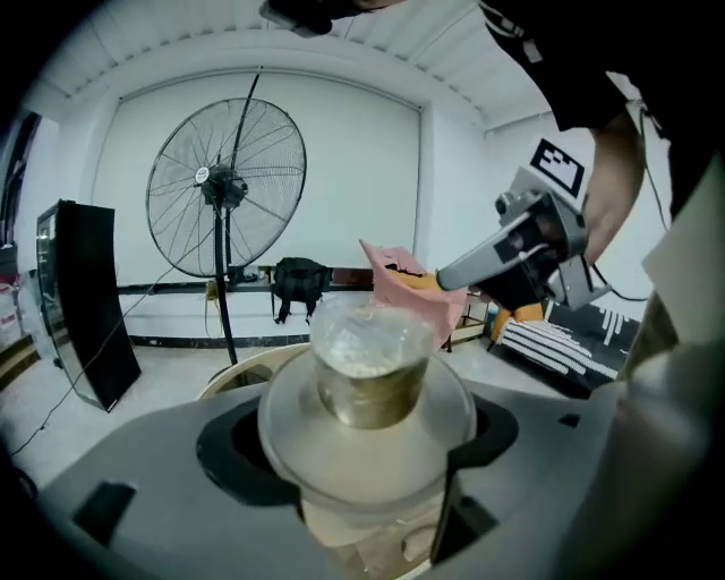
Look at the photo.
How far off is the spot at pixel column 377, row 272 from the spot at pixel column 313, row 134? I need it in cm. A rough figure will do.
Around 138 centimeters, point to point.

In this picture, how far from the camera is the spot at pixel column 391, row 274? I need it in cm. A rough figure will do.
It's 106 centimeters away.

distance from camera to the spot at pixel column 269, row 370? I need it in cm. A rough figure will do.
The depth is 46 centimeters.

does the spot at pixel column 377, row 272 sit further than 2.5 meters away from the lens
Nope

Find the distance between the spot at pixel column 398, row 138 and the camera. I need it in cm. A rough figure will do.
The camera is 145 centimeters from the spot at pixel column 398, row 138.

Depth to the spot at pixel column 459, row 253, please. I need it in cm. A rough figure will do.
The depth is 178 centimeters.

